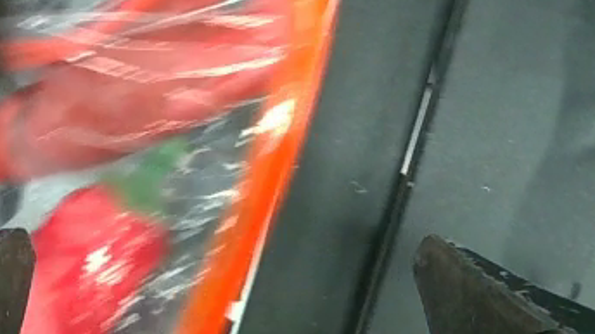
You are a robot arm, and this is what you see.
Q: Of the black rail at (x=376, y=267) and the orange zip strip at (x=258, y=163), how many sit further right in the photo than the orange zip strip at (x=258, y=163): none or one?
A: One.
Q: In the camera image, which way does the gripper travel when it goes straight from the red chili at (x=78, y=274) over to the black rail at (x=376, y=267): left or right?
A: Right.
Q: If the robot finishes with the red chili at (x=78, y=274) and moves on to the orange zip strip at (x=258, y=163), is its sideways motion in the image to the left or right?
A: Right.
